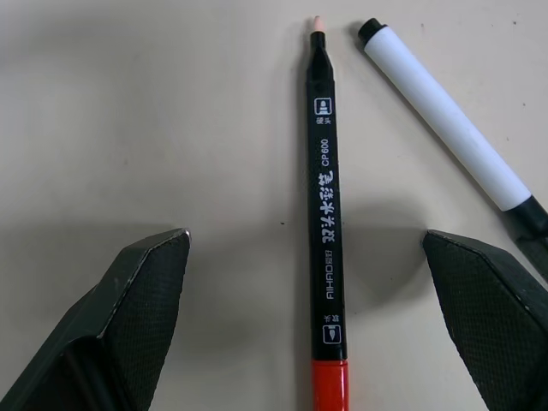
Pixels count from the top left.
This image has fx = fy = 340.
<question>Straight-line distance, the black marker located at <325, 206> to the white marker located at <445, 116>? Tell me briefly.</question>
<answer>Somewhere around 46 millimetres.</answer>
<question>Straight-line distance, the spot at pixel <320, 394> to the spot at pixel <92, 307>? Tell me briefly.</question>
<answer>Somewhere around 68 millimetres.</answer>
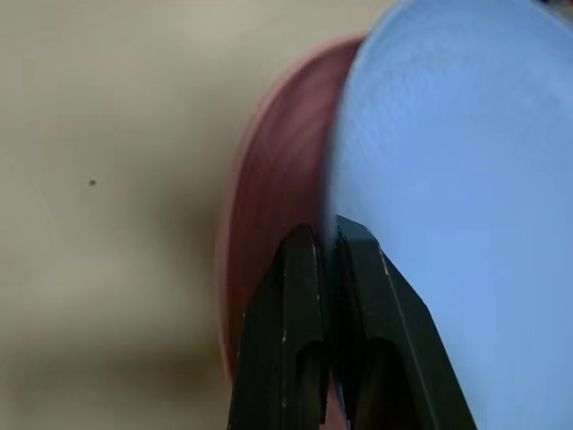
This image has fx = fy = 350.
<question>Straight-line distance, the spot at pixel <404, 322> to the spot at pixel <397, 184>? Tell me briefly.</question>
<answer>Somewhere around 67 millimetres.</answer>
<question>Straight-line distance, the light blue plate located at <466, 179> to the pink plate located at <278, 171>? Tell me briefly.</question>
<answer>Somewhere around 76 millimetres.</answer>
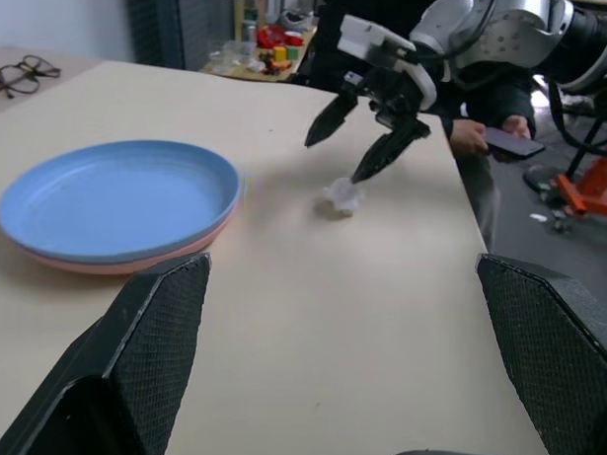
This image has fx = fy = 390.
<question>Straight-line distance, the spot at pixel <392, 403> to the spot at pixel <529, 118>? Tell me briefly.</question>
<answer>Somewhere around 753 millimetres.</answer>
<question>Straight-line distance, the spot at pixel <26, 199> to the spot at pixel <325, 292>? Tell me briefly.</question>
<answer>Somewhere around 273 millimetres.</answer>
